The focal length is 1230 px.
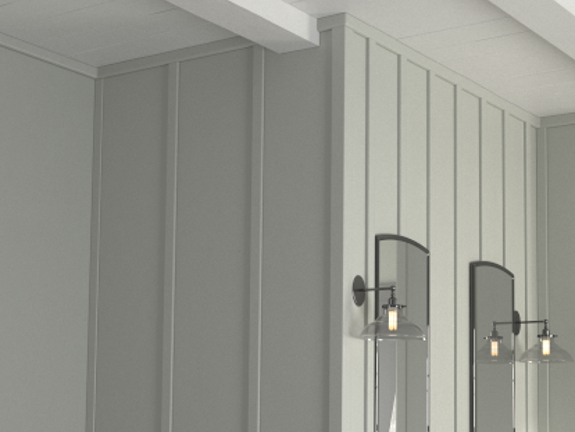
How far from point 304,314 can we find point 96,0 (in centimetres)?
131

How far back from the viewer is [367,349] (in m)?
4.37

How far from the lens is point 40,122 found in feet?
15.6

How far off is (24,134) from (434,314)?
68.1 inches

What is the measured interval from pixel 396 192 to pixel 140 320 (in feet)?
3.59

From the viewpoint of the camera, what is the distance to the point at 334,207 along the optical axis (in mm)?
4333

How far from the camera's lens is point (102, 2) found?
14.1ft

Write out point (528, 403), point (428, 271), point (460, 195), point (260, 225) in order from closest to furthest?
point (260, 225) < point (428, 271) < point (460, 195) < point (528, 403)

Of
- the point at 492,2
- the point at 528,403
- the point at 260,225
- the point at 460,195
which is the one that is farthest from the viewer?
the point at 528,403

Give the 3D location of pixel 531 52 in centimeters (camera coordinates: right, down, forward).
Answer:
(93, -62, 490)

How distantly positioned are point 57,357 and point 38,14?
1310 mm

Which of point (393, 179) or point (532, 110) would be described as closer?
point (393, 179)

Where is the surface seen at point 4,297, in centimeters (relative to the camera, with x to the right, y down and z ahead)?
(-105, 30, 451)

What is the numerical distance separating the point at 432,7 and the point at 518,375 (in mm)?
1880

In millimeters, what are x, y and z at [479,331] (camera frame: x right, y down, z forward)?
(791, 480, 5156)

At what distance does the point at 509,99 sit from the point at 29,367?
7.97 feet

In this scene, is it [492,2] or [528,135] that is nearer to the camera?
[492,2]

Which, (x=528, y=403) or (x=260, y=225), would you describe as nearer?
(x=260, y=225)

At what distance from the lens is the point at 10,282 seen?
4.54 metres

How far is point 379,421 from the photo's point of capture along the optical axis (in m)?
4.38

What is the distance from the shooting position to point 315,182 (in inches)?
173

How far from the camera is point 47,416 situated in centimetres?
464

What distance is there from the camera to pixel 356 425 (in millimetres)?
4279
